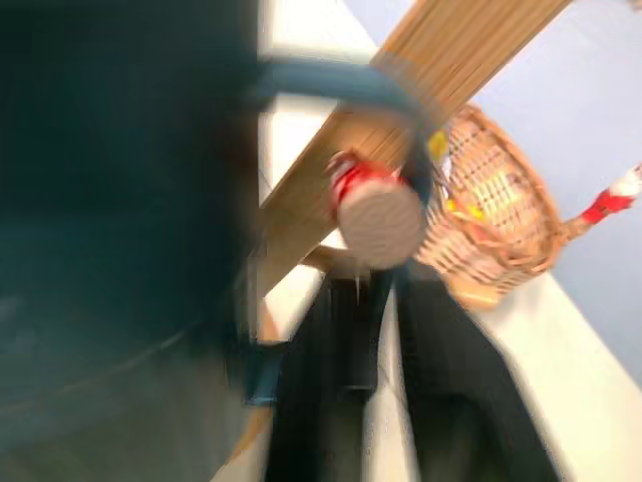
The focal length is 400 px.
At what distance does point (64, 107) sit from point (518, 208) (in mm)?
411

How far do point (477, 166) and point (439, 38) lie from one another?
1.181 feet

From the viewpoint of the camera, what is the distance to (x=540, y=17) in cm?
7.5

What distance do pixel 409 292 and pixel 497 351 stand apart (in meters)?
0.018

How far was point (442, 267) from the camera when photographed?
1.050 ft

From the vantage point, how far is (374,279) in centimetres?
8.2

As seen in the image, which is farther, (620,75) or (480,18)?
(620,75)

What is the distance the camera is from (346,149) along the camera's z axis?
0.317 ft

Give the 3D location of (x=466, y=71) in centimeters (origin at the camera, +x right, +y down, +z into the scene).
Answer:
(3.2, -3.6, 8.2)

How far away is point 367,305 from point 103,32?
0.216ft

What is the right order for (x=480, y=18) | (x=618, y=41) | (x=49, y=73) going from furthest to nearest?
(x=618, y=41) → (x=480, y=18) → (x=49, y=73)

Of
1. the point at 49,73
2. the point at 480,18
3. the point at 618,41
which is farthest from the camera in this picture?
the point at 618,41

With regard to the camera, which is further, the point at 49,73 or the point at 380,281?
the point at 380,281

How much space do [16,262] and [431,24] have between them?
0.261ft

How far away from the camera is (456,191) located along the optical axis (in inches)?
16.13

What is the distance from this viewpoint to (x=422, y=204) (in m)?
0.064

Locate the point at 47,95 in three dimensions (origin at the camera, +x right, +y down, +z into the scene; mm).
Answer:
(-33, -18, 48)

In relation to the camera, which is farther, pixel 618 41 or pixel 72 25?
pixel 618 41

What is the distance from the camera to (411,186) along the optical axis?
0.208ft

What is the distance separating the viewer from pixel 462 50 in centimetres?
8.1

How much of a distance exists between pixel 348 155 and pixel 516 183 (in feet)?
1.184

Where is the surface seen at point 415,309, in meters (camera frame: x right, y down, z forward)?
(0.018, 0.012, 0.071)

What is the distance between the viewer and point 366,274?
82 mm
